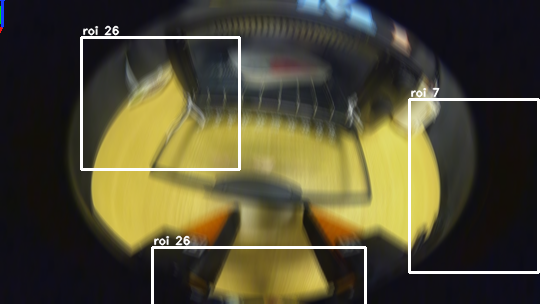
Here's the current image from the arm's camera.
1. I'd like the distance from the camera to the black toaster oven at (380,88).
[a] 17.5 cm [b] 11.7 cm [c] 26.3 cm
b
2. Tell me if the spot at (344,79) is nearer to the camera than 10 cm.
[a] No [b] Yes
a
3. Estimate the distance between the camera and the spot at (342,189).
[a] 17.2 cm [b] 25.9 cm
a
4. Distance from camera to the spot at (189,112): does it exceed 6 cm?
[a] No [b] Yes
b
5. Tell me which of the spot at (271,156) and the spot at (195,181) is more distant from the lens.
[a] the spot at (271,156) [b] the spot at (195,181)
a
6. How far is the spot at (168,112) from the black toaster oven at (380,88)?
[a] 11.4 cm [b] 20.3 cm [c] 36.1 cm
c
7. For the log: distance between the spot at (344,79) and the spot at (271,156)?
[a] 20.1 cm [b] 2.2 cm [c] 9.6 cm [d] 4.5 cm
a
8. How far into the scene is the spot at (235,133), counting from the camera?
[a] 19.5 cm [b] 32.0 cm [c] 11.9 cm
a
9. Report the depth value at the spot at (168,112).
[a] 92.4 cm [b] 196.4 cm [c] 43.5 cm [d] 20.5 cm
d
